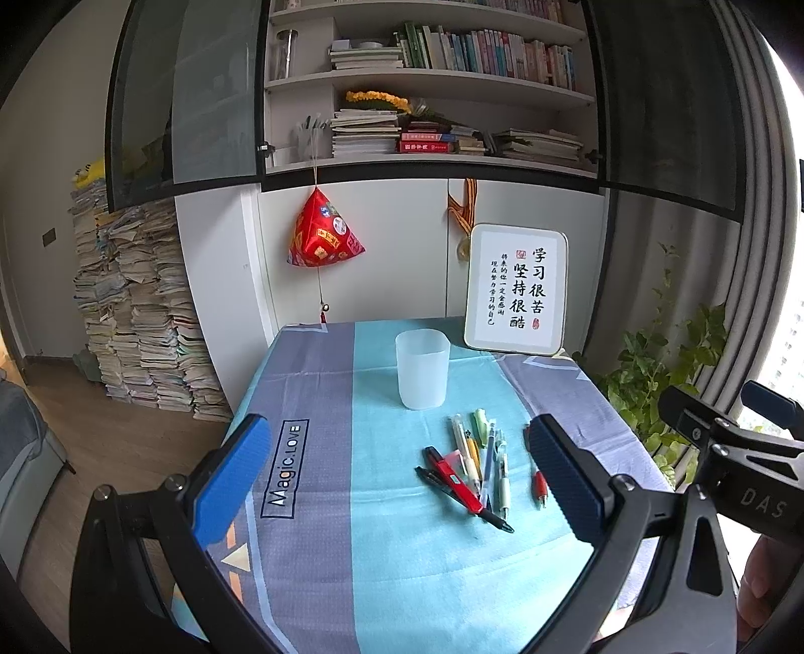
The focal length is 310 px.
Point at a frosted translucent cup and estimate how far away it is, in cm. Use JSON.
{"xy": [417, 385], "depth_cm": 40.9}
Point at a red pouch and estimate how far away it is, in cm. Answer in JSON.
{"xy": [325, 239], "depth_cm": 66.4}
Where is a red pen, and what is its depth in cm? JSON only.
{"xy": [467, 498], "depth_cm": 26.7}
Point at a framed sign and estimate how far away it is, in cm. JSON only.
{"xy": [517, 266], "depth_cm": 54.0}
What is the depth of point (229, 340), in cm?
84.6
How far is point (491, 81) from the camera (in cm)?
64.2
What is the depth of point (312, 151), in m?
0.709
